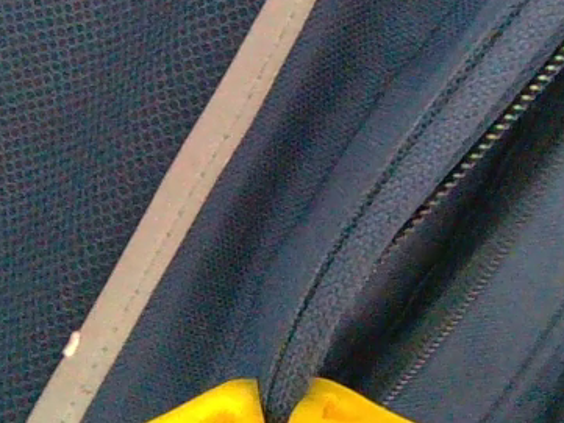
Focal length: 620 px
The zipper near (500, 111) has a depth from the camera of 0.080 m.
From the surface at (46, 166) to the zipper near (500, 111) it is 0.094 m.
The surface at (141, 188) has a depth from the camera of 0.130 m.
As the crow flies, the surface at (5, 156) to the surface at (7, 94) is 0.013 m.
